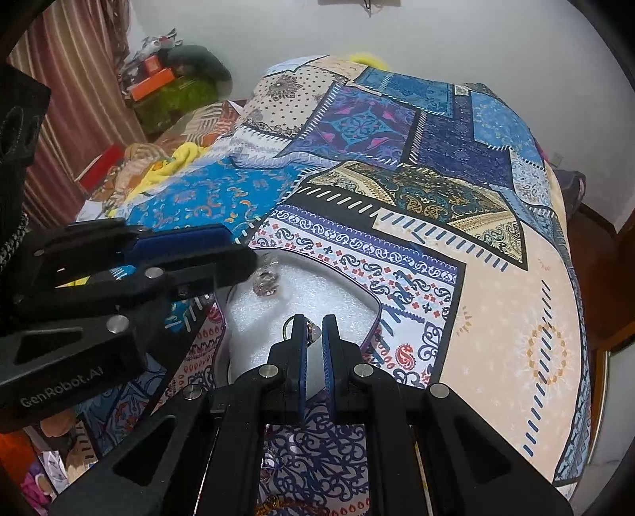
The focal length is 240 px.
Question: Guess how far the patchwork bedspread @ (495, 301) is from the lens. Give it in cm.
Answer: Approx. 15.2 centimetres.

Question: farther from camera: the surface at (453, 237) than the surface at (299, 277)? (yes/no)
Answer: Yes.

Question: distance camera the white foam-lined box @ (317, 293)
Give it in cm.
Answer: Approx. 14.9 centimetres.

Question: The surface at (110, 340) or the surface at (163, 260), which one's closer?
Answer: The surface at (110, 340).

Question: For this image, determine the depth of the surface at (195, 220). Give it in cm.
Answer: Approx. 23.7 centimetres.

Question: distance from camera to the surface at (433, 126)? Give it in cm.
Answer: Approx. 40.2 centimetres.

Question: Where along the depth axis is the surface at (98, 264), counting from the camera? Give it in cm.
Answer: Approx. 8.7 centimetres.

